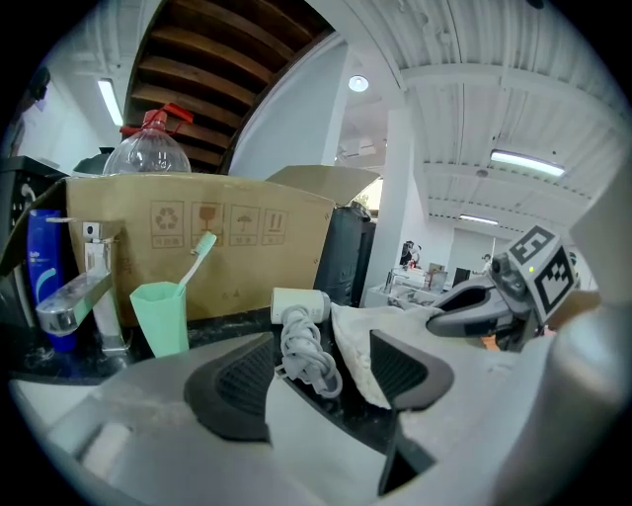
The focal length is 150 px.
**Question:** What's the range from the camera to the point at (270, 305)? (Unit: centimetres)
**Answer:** Somewhere near 34.0 cm.

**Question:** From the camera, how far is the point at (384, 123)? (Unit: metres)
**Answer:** Maybe 2.323 m.

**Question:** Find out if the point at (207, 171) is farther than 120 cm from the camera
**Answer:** Yes.

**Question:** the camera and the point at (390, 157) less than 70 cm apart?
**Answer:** No.

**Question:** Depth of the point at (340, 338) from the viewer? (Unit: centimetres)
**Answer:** The point at (340, 338) sits about 23.6 cm away.

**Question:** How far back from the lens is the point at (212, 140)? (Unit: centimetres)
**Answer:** 117.0 cm.

